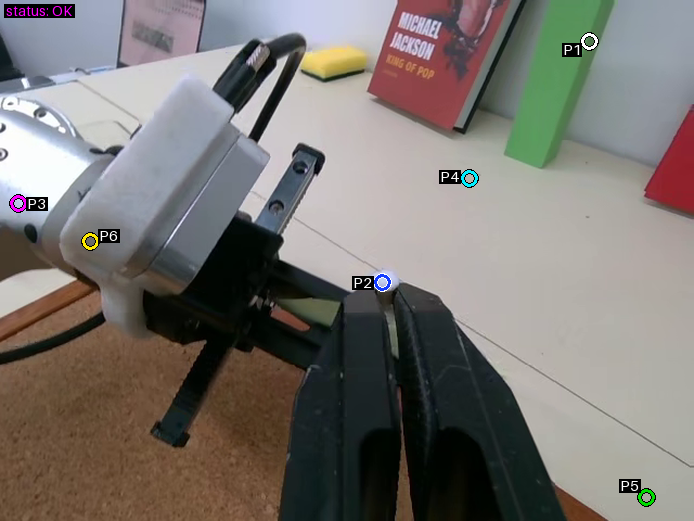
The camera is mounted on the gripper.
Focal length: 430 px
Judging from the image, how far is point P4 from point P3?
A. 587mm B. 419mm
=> B.
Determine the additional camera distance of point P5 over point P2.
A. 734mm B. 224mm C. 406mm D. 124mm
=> D.
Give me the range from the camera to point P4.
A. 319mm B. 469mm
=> B.
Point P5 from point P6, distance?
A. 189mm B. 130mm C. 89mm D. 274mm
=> D.
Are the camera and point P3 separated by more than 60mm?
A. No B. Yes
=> B.
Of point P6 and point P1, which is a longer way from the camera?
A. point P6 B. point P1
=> B.
